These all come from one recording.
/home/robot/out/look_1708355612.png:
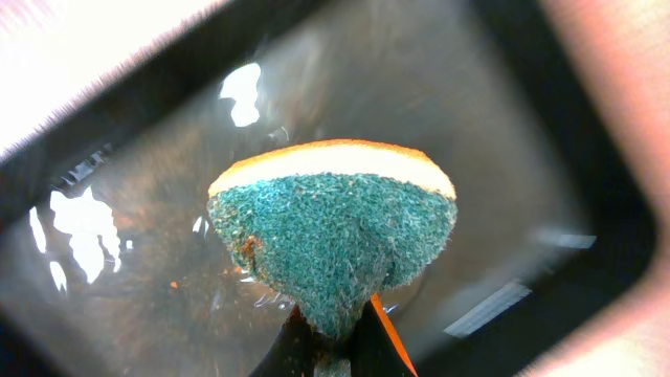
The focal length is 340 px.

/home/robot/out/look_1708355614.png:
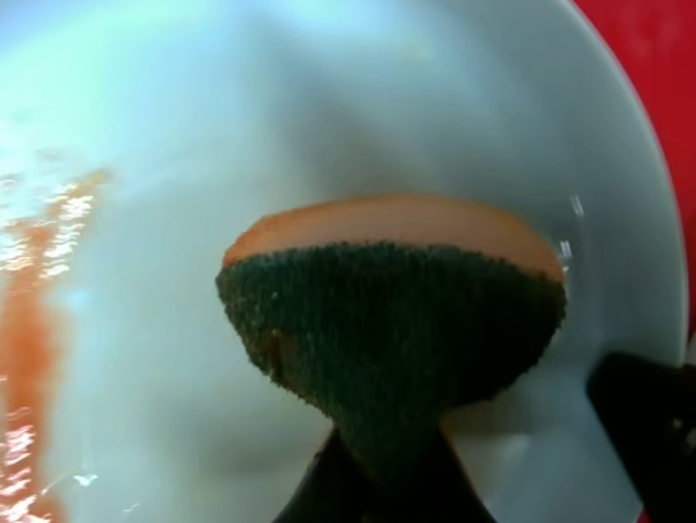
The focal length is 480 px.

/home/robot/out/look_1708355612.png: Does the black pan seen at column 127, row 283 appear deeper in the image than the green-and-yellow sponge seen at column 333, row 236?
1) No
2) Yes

2

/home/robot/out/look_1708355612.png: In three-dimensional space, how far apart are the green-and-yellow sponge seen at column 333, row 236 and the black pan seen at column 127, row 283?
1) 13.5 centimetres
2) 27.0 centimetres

1

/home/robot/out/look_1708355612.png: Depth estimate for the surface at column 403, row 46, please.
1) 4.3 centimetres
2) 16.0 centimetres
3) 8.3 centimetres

2

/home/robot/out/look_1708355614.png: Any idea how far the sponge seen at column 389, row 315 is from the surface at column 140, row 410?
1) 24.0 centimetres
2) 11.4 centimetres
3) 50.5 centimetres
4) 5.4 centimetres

4

